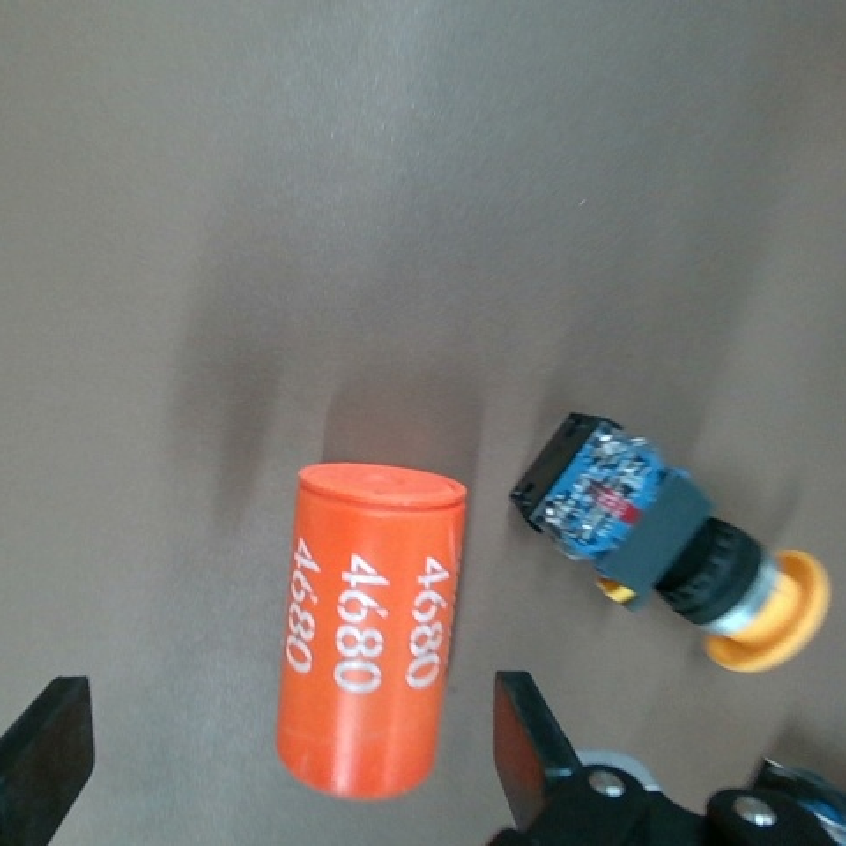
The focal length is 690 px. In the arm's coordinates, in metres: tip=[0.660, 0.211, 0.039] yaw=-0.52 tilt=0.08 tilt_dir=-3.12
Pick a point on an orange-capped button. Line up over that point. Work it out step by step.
Orange-capped button: at (672, 549)
Going straight down, the gripper lands at: (301, 673)
Error right in the image ≈ 0.097 m
Error up in the image ≈ 0.027 m
Image right, in the arm's axes = (cos(yaw), sin(yaw)) = (cos(-0.52), sin(-0.52)) = (0.868, -0.497)
Image up, in the arm's axes = (-sin(yaw), cos(yaw)) = (0.497, 0.868)
Move = error right · image right + error up · image up = 0.097 · (0.868, -0.497) + 0.027 · (0.497, 0.868) = (0.098, -0.025) m
Target = tip + move = (0.660, 0.211) + (0.098, -0.025) = (0.758, 0.186) m
Length of the move = √(0.098² + (-0.025)²) = 0.101 m
Lined up to begin with (within 0.02 m)? 0.101 ≥ 0.02, so no
